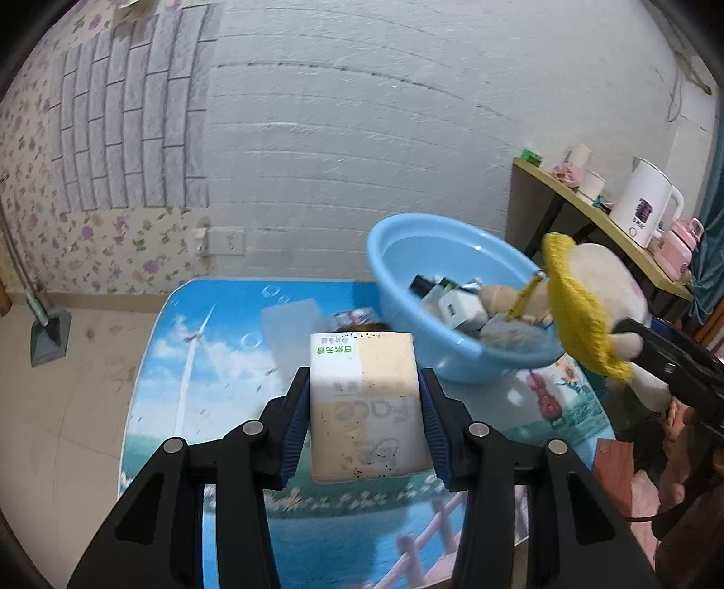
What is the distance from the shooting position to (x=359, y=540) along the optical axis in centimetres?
15.1

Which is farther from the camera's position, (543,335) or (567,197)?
(567,197)

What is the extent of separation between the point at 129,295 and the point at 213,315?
88.2 centimetres

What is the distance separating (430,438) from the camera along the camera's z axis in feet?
0.299

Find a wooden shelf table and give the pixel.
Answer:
(602, 218)

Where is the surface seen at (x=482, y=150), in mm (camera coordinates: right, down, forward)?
(346, -446, 669)

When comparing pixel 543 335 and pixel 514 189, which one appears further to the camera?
pixel 514 189

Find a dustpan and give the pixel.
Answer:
(50,335)

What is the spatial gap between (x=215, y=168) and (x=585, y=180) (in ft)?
3.122

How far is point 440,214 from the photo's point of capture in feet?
2.670

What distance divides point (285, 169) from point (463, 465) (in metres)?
0.732

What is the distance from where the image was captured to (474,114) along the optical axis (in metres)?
0.588

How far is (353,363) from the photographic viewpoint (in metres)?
0.109

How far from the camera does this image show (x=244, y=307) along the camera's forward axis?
30.3cm

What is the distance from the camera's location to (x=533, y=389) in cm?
29.2

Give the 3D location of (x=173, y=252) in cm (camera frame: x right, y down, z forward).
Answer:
(-61.0, -16.3, 73.1)

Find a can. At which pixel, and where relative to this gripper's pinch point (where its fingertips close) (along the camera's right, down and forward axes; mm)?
(355, 316), offset (-8, -21, 160)

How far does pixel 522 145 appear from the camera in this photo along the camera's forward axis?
2.162 feet

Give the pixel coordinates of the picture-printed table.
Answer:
(217,363)

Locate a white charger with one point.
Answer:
(459, 311)

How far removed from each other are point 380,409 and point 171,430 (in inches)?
7.92

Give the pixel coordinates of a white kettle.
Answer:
[643,204]
